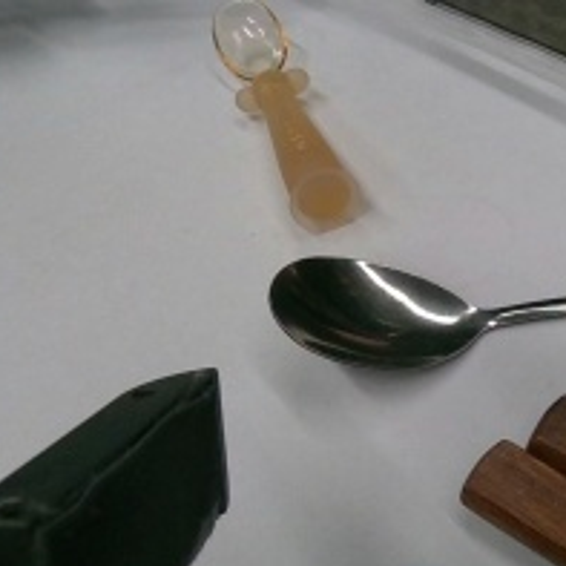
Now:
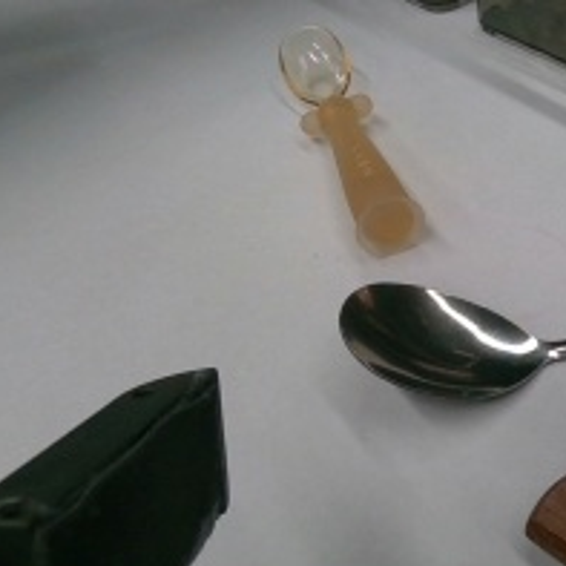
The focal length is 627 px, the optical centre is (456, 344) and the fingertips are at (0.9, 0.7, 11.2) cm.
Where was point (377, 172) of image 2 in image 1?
[311, 146]
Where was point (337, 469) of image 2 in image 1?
[274, 447]
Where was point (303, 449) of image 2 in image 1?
[239, 429]
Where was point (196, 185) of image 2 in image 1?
[130, 167]
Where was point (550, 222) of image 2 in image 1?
[489, 191]
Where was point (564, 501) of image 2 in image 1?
[498, 466]
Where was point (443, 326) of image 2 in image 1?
[376, 298]
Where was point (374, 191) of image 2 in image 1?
[307, 164]
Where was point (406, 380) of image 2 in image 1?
[340, 354]
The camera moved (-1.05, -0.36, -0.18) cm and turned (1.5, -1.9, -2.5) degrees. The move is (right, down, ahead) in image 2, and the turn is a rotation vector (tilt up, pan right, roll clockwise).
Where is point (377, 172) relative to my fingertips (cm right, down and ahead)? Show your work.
In image 1: (311, 146)
Lens distortion: small
Corrected for the turn = (311, 146) rotated by (-1.5, 1.9, 2.5) degrees = (342, 160)
Shift in x = 342 − 377 = -35 px
Pixels from centre = 342 − 456 = -114 px
Depth = (focal length × move right − pixels from centre × move ahead) ÷ shift = (627 × (-1.05) − (-114) × (-0.18)) ÷ (-35) = (-658.35 − 20.52) ÷ (-35) = -678.87 ÷ (-35) = 19.4 cm
Right of the camera = (x − centre x) × depth ÷ focal length = (377 − 456) × 19.4 ÷ 627 = -2.4 cm
Down from the camera = (y − centre y) × depth ÷ focal length = (172 − 344) × 19.4 ÷ 627 = -5.3 cm
From the fingertips = (right, down, depth) − fingertips = (-2.4, -5.3, 19.4) − (0.9, 0.7, 11.2) = (-3.3, -6.0, 8.2) cm
If I closed now, would that point be between the fingertips? no
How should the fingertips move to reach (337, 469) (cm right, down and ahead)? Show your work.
In image 1: (274, 447)
Lens distortion: small
Corrected for the turn = (274, 447) rotated by (-1.5, 1.9, 2.5) degrees = (291, 455)
Shift in x = 291 − 337 = -46 px
Pixels from centre = 291 − 456 = -165 px
Depth = (focal length × move right − pixels from centre × move ahead) ÷ shift = (627 × (-1.05) − (-165) × (-0.18)) ÷ (-46) = (-658.35 − 29.7) ÷ (-46) = -688.05 ÷ (-46) = 15.0 cm
Right of the camera = (x − centre x) × depth ÷ focal length = (337 − 456) × 15.0 ÷ 627 = -2.8 cm
Down from the camera = (y − centre y) × depth ÷ focal length = (469 − 344) × 15.0 ÷ 627 = 3.0 cm
From the fingertips = (right, down, depth) − fingertips = (-2.8, 3.0, 15.0) − (0.9, 0.7, 11.2) = (-3.7, 2.3, 3.8) cm
If I closed now, would that point be between the fingertips? no
